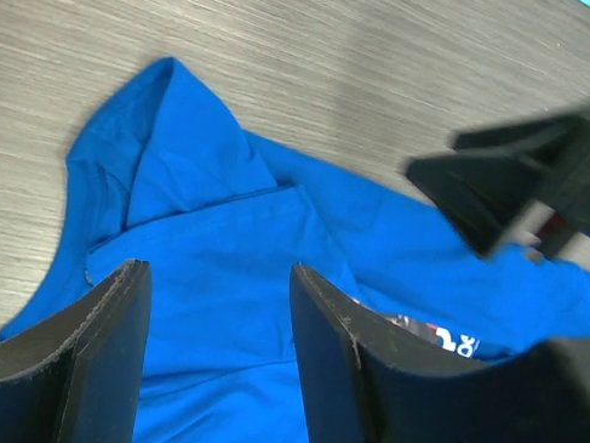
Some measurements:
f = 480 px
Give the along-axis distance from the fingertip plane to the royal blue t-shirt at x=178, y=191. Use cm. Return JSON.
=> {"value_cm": 14.4}
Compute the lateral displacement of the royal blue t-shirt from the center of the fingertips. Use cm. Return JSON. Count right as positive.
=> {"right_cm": -3.1}
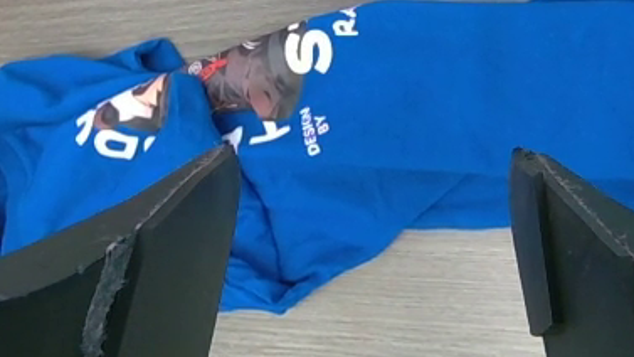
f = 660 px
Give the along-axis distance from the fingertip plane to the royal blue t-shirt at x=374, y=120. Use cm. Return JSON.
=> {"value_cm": 16.2}
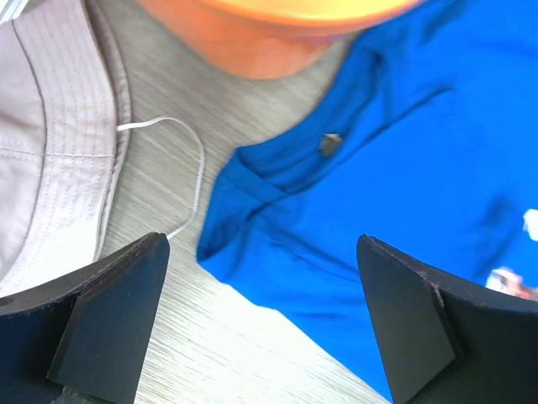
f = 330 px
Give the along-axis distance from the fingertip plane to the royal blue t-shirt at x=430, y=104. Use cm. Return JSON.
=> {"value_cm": 14.9}
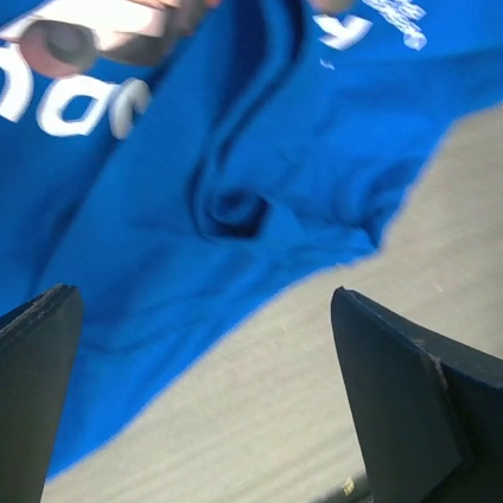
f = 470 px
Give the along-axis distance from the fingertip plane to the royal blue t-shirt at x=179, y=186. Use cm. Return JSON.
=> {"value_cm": 6.9}
